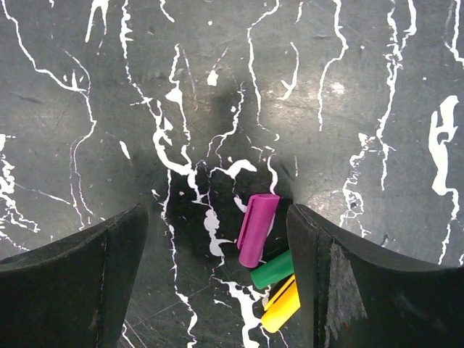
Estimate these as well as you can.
A caption banner slides in from one edge of the photo. From which edge, top or bottom, must it come to cover the purple cap near (262, 208) before the yellow cap near (283, 306)? top
If you slide a card upward over the picture from the bottom, which of the purple cap near (262, 208) or the yellow cap near (283, 306) disappears later? the purple cap
